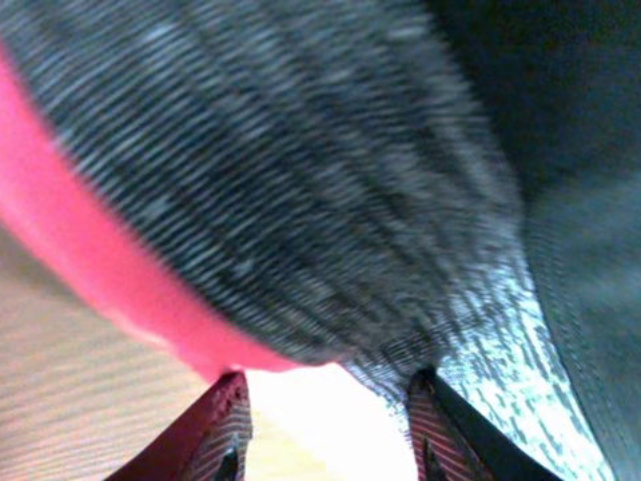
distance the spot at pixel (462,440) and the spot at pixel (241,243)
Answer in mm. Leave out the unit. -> 52
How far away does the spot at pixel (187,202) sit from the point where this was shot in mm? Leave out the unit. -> 83
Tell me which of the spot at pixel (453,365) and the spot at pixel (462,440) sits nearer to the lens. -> spot at pixel (462,440)
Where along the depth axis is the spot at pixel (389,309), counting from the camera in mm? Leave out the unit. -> 92
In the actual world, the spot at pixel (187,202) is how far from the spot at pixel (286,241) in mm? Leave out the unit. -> 20
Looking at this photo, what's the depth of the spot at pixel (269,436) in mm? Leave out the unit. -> 116
